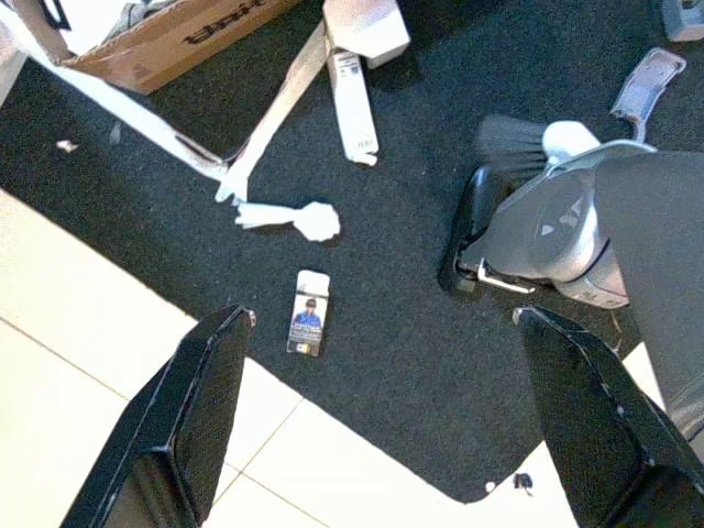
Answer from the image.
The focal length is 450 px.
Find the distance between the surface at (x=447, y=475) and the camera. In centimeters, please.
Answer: approximately 72.2 centimeters
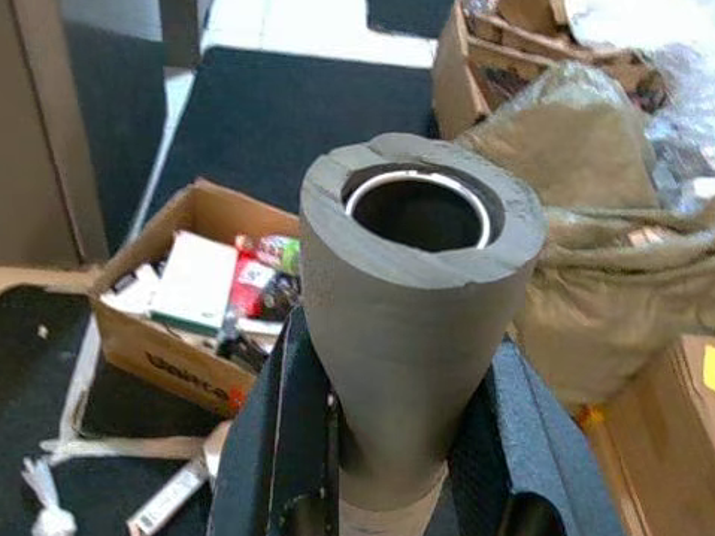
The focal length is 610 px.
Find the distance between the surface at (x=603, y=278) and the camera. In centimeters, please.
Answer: approximately 83.8 centimeters
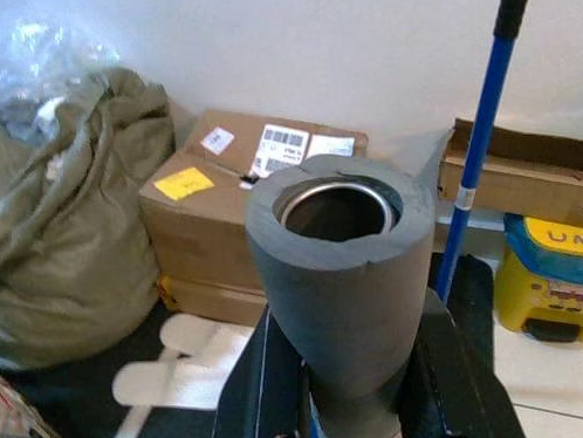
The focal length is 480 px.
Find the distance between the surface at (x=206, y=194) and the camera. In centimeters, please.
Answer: approximately 85.9 centimeters
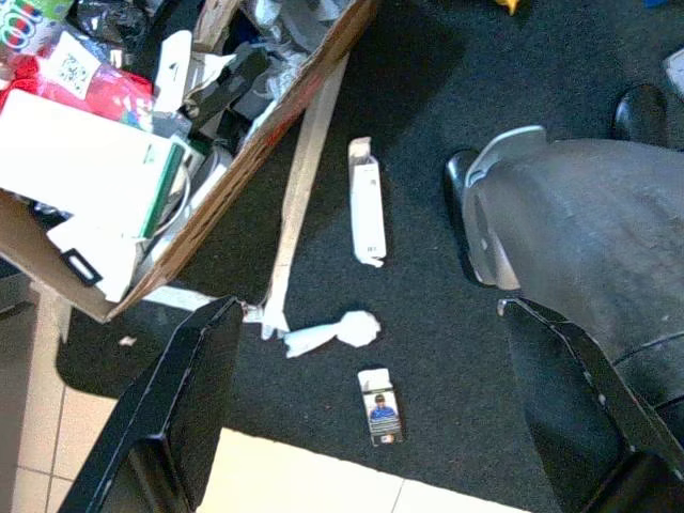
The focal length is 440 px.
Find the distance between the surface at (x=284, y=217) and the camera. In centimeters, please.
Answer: approximately 61.3 centimeters
